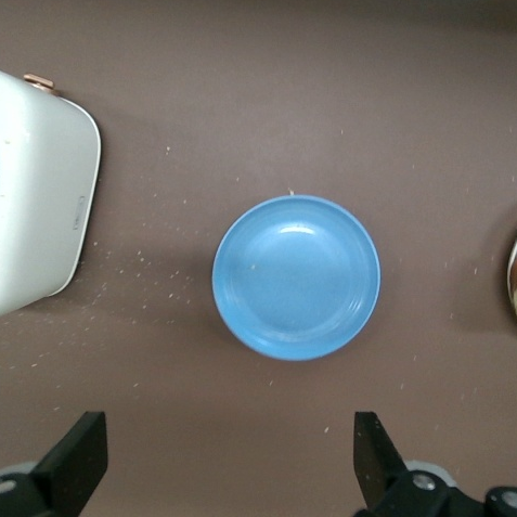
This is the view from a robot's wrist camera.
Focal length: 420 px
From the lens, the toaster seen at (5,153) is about 13.2 in away.
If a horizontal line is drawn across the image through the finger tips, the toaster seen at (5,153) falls above it.
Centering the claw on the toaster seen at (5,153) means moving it 7.6 in to the left and 5.3 in up.
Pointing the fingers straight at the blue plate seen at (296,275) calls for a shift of 2.2 in to the right and 0.5 in up.
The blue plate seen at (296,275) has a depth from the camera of 20.3 in.
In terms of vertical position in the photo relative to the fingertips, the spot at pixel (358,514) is further down.
